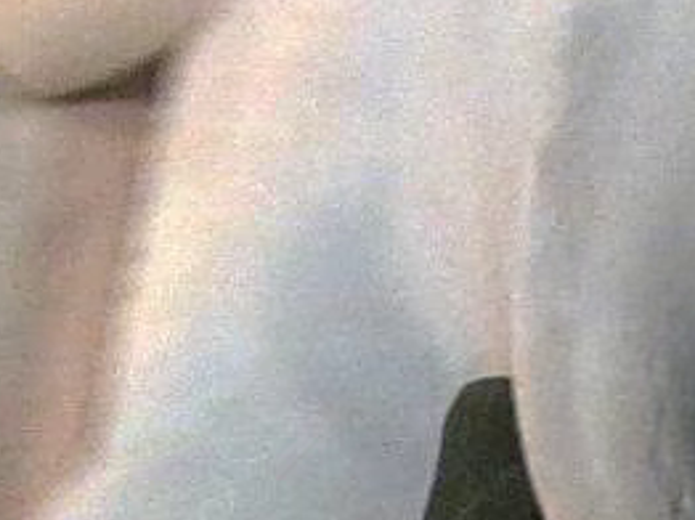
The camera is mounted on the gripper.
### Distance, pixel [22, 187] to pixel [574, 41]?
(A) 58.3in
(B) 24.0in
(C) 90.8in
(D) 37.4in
D

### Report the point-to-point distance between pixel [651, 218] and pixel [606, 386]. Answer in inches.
0.4in.

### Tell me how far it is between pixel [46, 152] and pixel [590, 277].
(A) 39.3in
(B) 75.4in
A

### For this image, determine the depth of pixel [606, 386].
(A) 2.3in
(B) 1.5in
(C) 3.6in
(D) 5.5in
A

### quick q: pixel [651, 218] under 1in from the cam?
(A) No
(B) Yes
A

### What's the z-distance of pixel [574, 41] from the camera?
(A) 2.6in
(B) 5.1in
A

